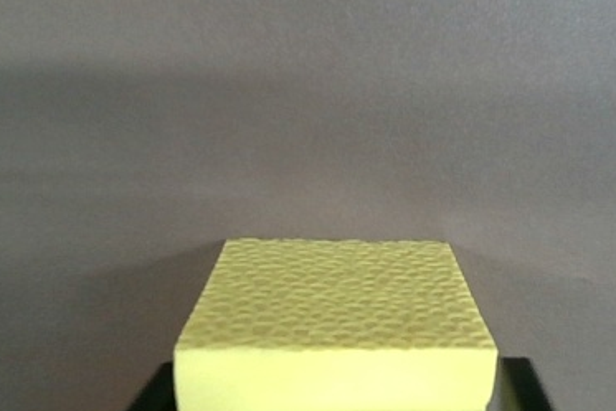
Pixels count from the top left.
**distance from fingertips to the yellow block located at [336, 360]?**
0.054 meters

